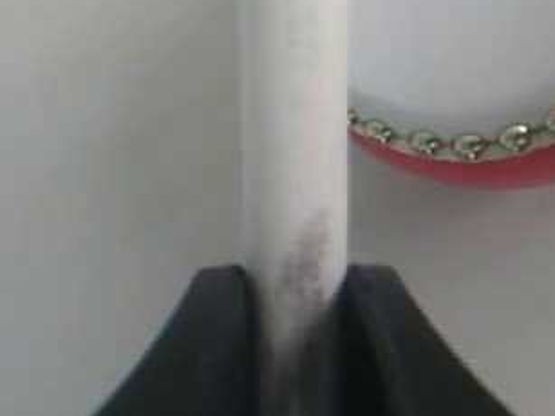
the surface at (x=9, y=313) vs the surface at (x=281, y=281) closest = surface at (x=281, y=281)
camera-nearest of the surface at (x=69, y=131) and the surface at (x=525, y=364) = surface at (x=525, y=364)
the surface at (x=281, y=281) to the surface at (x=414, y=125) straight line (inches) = 5.0
